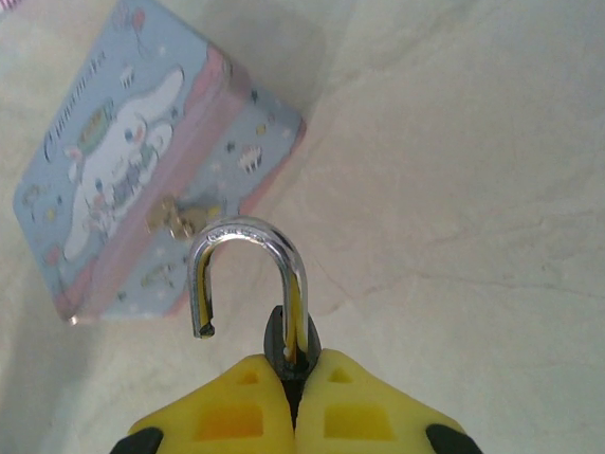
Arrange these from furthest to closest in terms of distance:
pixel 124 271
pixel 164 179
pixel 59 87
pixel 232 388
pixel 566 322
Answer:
pixel 59 87, pixel 124 271, pixel 164 179, pixel 566 322, pixel 232 388

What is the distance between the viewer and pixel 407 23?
23.3 cm

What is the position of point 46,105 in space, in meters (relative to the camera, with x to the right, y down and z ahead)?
(-0.285, -0.135, 0.447)

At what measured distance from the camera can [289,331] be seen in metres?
0.09

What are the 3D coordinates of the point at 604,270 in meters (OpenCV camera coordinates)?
(0.120, 0.017, 0.169)

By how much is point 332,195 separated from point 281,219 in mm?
36

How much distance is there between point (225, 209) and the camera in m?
0.25

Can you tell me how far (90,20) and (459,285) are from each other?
1.477ft

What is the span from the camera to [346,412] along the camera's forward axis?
71mm

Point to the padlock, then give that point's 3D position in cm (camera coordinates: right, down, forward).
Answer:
(245, 231), at (-1.1, 0.1, 8.1)

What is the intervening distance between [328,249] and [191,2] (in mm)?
249

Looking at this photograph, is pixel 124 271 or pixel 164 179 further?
pixel 124 271

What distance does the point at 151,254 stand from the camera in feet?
0.77

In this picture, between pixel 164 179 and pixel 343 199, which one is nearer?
pixel 164 179

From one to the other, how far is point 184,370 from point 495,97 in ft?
0.80

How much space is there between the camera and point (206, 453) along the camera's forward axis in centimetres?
5.8

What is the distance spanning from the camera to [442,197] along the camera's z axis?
20.7cm

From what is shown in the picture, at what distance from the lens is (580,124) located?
0.18 m
